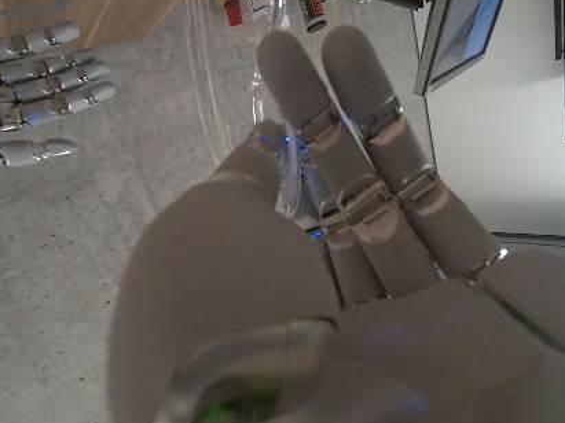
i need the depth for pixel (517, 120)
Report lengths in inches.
70.8 inches or so.
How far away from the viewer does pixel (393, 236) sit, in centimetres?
Its depth is about 9.7 centimetres.
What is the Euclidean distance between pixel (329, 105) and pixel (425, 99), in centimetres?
About 237.9 centimetres.
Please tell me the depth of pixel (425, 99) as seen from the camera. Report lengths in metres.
The depth is 2.142 metres.
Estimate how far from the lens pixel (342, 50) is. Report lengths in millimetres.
Close to 94 millimetres.
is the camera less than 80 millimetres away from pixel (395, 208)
no
